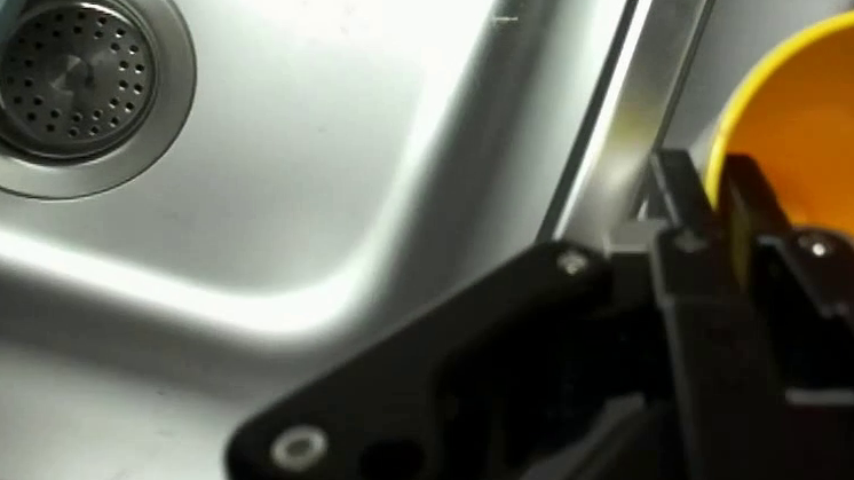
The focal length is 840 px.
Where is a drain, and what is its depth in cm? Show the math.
Pixel: (63, 87)
Endpoints: (17, 148), (127, 15)
Size in the image = √((127 - 17)² + (148 - 15)²) = 173 px
Physical size ≈ 7.8 cm
Depth = focal length · physical size / size in the image = 840 · 7.8 / 173 = 37.9 cm
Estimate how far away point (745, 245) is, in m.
0.14
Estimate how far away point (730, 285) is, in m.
0.11
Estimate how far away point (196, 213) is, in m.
0.40
